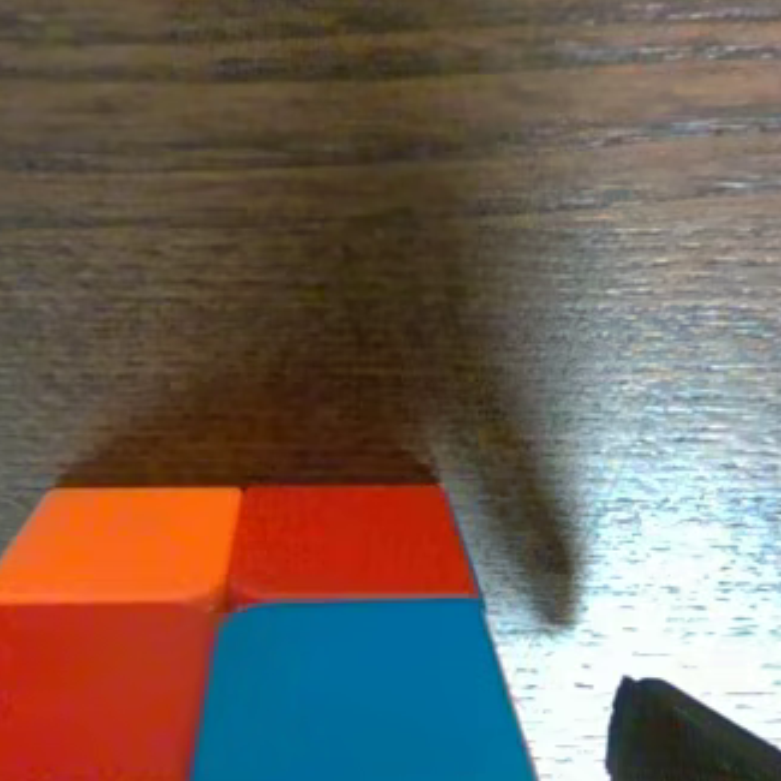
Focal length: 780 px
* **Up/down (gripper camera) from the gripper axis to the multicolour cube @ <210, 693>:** up
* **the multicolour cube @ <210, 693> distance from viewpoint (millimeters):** 64
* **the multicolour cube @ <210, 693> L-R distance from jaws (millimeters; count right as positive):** -8
